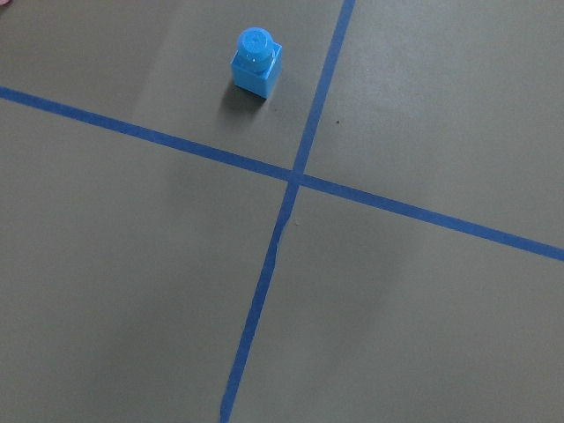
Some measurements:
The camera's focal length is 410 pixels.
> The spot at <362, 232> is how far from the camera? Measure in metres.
0.341 m
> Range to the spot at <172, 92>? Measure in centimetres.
35.0 cm
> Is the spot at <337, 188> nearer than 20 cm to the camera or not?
No
